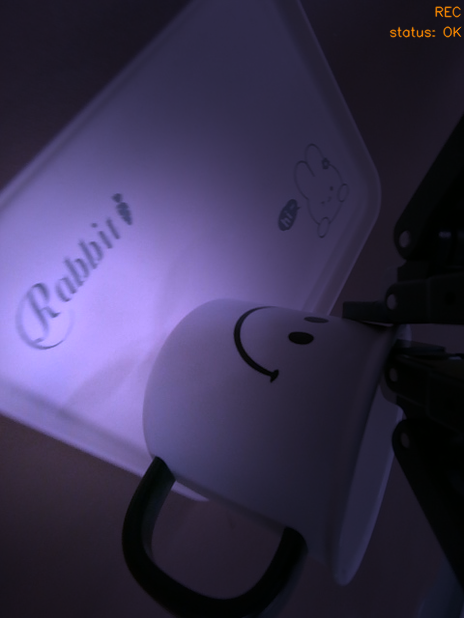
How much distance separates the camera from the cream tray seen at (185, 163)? 0.222 meters
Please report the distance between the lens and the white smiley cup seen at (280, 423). 0.108 meters
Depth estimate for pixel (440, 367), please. 0.096 meters
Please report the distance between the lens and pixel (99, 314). 0.196 meters
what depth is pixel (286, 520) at 0.105 meters
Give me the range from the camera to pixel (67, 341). 0.187 meters
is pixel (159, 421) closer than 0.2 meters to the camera yes
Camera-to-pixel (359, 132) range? 0.319 meters
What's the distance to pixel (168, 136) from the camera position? 0.213 meters
